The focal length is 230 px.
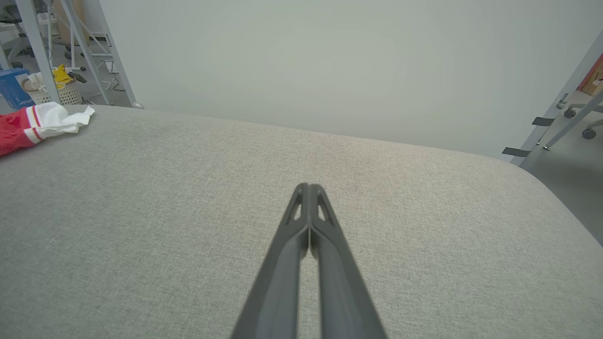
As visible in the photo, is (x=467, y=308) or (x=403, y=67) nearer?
(x=467, y=308)

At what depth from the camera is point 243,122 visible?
1.549 feet

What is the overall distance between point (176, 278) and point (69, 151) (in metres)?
0.308

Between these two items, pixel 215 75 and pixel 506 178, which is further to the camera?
pixel 215 75

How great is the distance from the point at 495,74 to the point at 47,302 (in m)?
0.804

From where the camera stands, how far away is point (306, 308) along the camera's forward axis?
7.71 inches

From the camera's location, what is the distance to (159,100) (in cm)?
75.3

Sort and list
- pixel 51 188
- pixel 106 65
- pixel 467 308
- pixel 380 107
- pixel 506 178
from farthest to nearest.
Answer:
pixel 106 65
pixel 380 107
pixel 506 178
pixel 51 188
pixel 467 308

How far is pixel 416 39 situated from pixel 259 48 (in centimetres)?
37.0

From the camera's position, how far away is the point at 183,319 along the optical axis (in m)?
0.186

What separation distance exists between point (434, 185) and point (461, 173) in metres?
0.075

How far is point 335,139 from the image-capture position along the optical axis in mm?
444

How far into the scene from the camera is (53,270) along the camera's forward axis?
0.207 meters

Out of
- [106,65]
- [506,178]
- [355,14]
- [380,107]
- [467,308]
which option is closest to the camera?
[467,308]

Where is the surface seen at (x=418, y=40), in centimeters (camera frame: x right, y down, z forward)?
(25.8, -28.1, 49.7)

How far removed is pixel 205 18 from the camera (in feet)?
1.846

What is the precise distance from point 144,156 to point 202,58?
40.9 cm

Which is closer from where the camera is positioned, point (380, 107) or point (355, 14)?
point (355, 14)

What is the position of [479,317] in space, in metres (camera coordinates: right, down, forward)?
(0.159, 0.132, 0.197)

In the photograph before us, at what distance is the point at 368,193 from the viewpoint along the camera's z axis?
309 mm

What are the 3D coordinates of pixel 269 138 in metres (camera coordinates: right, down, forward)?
(-0.056, -0.055, 0.415)

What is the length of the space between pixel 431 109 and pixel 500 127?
7.10 inches

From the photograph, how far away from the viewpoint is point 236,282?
8.24 inches
